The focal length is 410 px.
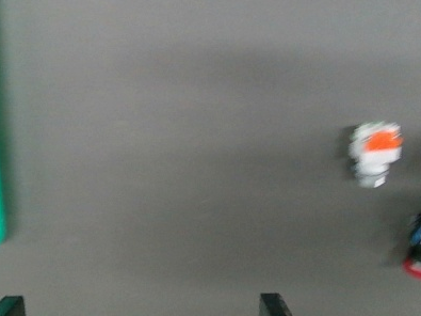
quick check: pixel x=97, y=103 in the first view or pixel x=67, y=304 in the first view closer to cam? pixel x=97, y=103 in the first view
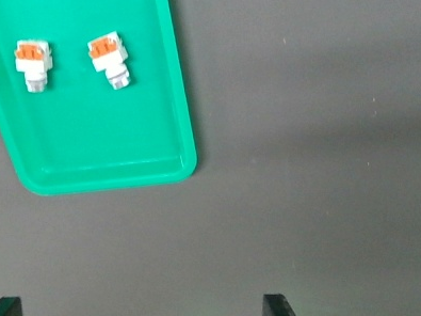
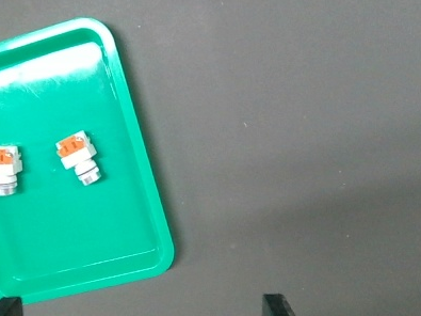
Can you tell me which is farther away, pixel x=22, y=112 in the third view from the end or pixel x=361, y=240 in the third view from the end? pixel x=361, y=240 in the third view from the end
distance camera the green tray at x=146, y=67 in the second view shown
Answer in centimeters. 52.4
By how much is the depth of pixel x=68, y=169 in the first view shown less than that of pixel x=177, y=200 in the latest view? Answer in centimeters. 9.9
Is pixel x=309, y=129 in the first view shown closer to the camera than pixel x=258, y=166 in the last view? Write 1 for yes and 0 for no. 1
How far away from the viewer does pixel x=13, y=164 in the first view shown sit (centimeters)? 43.0
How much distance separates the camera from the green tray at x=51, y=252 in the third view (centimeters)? 55.0
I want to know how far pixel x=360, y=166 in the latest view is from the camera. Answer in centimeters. 53.3
